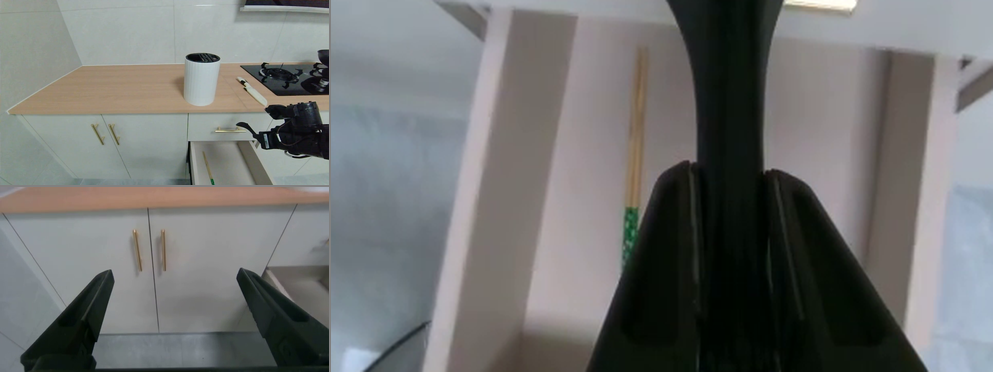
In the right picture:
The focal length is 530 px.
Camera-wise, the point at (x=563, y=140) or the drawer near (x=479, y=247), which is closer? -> The drawer near (x=479, y=247)
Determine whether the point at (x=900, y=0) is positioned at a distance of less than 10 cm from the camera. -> No
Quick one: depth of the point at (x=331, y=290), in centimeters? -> Approximately 103.9 cm
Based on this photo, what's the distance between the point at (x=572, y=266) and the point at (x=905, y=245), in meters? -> Approximately 0.321 m
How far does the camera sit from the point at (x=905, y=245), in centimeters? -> Approximately 41.4 cm
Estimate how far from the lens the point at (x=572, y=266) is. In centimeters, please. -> Approximately 55.1 cm
